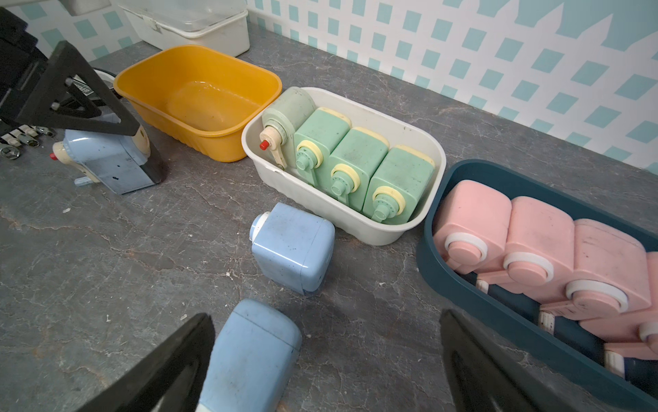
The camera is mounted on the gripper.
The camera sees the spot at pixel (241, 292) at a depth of 0.25 m.
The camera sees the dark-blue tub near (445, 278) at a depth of 0.22 m.
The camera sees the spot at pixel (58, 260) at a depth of 0.26 m.
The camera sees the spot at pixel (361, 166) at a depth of 0.25 m.
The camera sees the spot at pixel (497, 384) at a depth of 0.06 m.
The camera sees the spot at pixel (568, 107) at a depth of 0.41 m.
